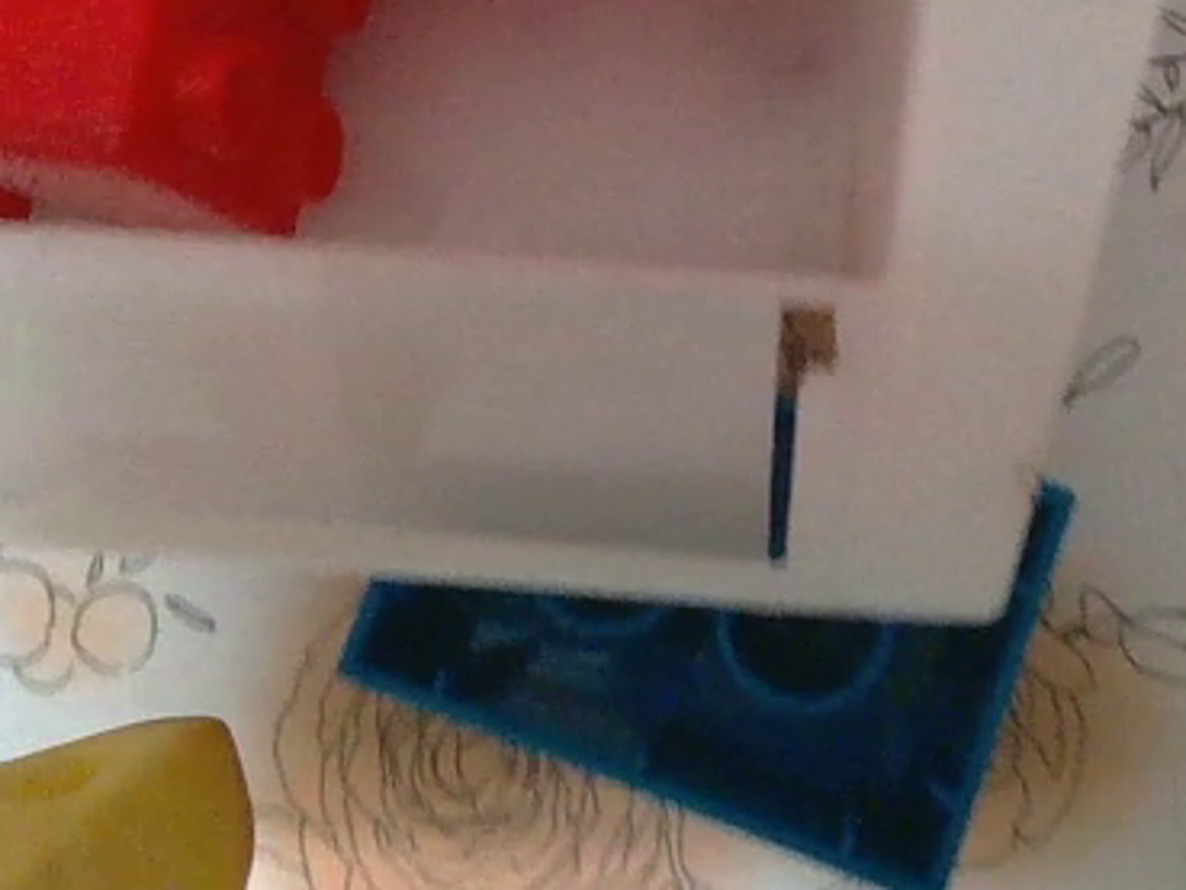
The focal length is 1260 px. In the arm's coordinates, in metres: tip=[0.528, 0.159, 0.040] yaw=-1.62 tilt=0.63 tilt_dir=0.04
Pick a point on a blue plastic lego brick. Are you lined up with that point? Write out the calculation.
Blue plastic lego brick: pixel (837, 740)
Going straight down, the gripper lands at: (758, 776)
Offset right in the picture ~ 0.006 m
Offset up in the picture ~ 0.002 m
Picture right, in the arm's axes = (cos(yaw), sin(yaw)) = (cos(-1.62), sin(-1.62)) = (-0.049, -0.999)
Picture up, in the arm's axes = (-sin(yaw), cos(yaw)) = (0.999, -0.049)
Move = offset right * picture right + offset up * picture up = 0.006 * (-0.049, -0.999) + 0.002 * (0.999, -0.049) = (0.002, -0.006) m
Goal = tip + move = (0.528, 0.159) + (0.002, -0.006) = (0.530, 0.153) m
Length of the move = sqrt(0.002**2 + (-0.006)**2) = 0.006 m
Lined up (within 0.02 m)? 0.006 < 0.02, so yes
